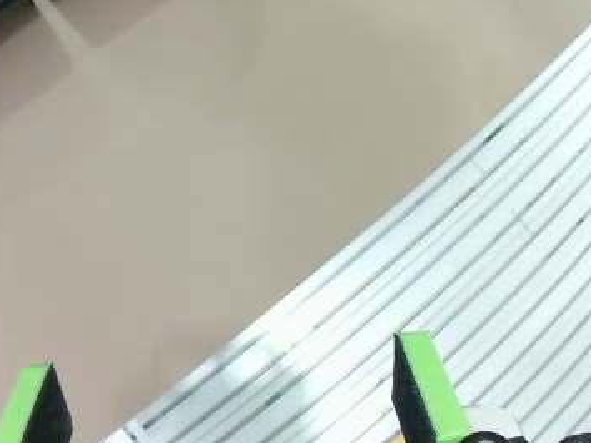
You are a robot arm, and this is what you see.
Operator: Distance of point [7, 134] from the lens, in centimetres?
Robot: The camera is 49.6 cm from point [7, 134].
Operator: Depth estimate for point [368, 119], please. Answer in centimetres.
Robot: It's about 53.3 cm away.
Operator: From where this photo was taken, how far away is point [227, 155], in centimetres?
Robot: Somewhere near 51.5 cm.
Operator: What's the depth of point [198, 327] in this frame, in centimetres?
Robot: Somewhere near 49.0 cm.
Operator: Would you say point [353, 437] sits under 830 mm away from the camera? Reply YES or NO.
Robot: YES
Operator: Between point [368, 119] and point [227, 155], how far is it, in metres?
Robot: Looks like 0.130 m.
